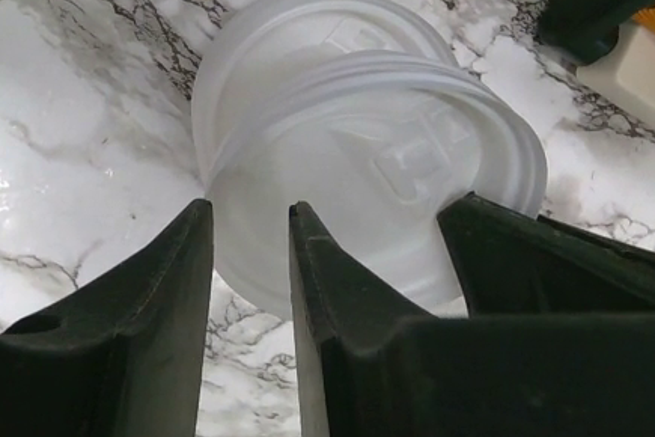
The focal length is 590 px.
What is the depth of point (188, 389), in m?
0.110
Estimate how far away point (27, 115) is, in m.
0.215
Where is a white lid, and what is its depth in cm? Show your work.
Pixel: (380, 137)
Opposite edges: (208, 192), (546, 171)
Apparent size = √((546 - 208)² + (192 - 171)²) = 339 px
Physical size ≈ 9.6 cm
Depth = focal length · physical size / apparent size = 590 · 9.6 / 339 = 16.7 cm
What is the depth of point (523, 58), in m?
0.271
